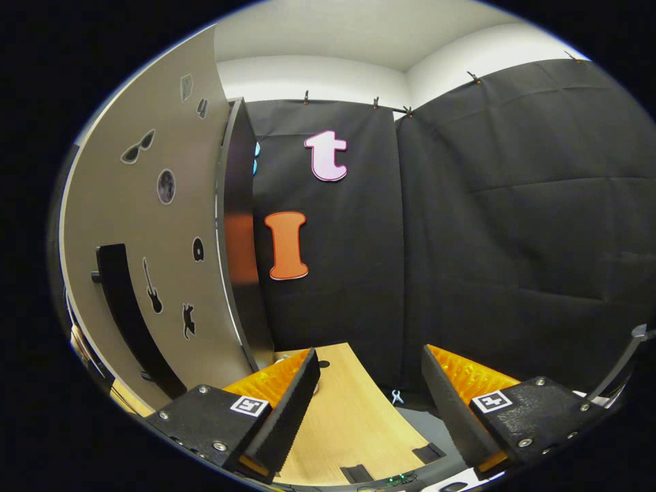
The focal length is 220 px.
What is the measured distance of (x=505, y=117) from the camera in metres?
0.18

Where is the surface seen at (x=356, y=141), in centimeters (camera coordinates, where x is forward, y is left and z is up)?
(38.3, -4.7, 23.3)

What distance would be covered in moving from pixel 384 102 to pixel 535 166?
38.8 centimetres

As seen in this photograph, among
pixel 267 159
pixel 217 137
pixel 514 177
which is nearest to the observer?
pixel 217 137

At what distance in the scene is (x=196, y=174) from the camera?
126 millimetres

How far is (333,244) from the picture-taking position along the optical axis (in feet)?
1.28

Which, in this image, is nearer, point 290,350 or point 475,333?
point 475,333

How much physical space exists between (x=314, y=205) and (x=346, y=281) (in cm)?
16.7

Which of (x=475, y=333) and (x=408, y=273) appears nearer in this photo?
(x=475, y=333)

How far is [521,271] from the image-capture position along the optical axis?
0.20 m

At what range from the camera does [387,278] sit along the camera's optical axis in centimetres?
41.3

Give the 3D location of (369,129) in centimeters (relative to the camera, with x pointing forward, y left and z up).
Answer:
(38.6, -7.4, 27.4)

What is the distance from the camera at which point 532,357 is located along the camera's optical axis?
0.539 ft

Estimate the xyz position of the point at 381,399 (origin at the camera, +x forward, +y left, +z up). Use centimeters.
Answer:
(20.7, -5.7, -22.1)

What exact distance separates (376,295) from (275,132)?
40.7 centimetres

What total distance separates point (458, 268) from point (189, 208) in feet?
1.18

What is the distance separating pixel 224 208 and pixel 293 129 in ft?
0.94

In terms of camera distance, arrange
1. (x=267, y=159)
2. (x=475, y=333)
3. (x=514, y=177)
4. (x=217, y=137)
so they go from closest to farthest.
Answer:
(x=217, y=137) → (x=514, y=177) → (x=475, y=333) → (x=267, y=159)

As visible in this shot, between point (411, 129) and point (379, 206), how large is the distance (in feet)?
0.69

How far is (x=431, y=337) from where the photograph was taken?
358mm

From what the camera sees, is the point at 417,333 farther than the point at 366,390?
Yes

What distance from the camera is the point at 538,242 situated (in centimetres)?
17.6

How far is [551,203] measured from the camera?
5.95 inches
